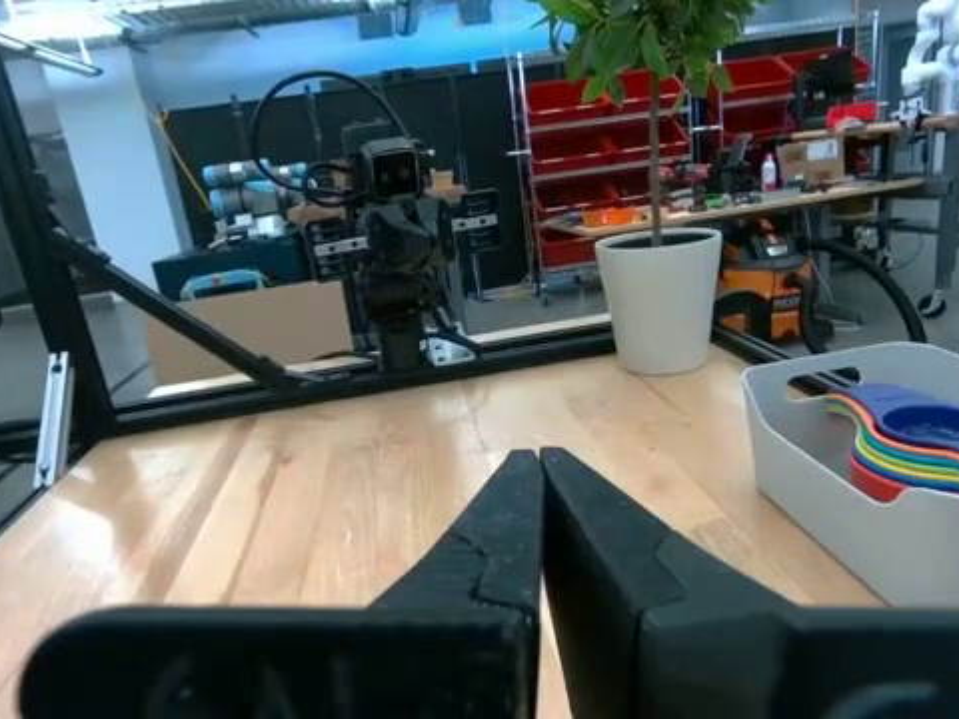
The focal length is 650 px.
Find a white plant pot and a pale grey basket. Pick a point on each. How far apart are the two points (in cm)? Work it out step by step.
White plant pot: pixel (656, 278), depth ≈ 64.2 cm
Pale grey basket: pixel (944, 550), depth ≈ 29.0 cm
Difference across the image ≈ 17.3 cm
Depth difference = 64.2 - 29.0 = 35.2 cm
Distance = √(difference across the image² + depth difference²) = √(17.3² + 35.2²) = 39.2 cm
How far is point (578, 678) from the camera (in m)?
0.080
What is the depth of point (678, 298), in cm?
64.9
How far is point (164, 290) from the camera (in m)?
2.347
